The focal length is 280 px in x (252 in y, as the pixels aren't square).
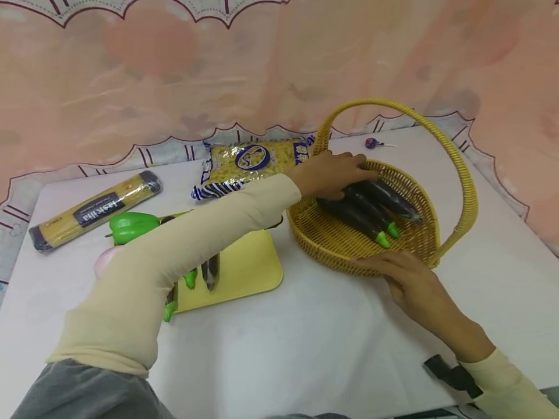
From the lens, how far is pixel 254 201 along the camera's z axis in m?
0.322

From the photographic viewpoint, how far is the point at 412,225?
558 mm

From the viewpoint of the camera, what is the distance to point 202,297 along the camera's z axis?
0.479 metres

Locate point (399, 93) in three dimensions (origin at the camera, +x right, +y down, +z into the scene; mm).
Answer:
(265, -285, 649)

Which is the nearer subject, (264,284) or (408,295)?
(408,295)

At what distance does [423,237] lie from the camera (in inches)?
20.09

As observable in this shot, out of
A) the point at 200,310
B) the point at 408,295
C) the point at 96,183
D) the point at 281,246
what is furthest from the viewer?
the point at 96,183

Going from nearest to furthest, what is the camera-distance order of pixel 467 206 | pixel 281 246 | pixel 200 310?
pixel 467 206
pixel 200 310
pixel 281 246

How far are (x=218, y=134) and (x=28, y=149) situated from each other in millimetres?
392

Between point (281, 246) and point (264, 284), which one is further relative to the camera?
point (281, 246)

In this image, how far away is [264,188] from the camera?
33.2cm

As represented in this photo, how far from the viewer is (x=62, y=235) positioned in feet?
1.704

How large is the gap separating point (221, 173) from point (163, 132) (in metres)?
0.169

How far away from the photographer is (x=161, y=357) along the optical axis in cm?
43.1

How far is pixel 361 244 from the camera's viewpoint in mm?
546

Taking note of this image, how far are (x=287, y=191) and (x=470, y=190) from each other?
0.648 ft

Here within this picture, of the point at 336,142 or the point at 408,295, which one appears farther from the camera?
the point at 336,142

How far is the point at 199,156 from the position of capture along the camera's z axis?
0.675 metres

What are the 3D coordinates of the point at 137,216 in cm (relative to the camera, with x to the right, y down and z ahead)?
(-27.6, 1.5, 51.7)

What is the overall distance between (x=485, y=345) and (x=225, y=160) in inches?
21.41

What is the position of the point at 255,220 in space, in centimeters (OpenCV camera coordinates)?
(-2.9, 1.5, 33.2)

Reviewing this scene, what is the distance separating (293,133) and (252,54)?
0.246 metres

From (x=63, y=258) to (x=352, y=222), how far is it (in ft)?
1.887
